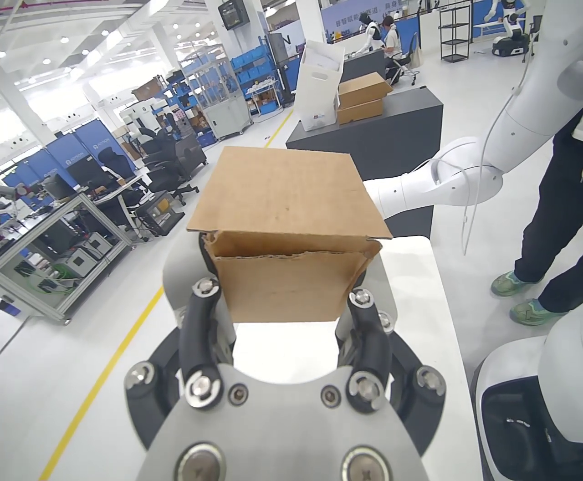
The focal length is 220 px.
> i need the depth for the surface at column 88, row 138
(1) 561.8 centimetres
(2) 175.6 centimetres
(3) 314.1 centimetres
1
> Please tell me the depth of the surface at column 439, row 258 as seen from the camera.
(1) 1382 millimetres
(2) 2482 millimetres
1
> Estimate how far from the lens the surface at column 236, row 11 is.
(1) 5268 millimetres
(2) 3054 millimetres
1
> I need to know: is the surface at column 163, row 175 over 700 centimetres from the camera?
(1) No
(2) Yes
1
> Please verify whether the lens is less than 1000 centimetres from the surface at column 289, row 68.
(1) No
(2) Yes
2
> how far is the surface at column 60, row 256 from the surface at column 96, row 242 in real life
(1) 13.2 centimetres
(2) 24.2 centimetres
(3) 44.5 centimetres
3
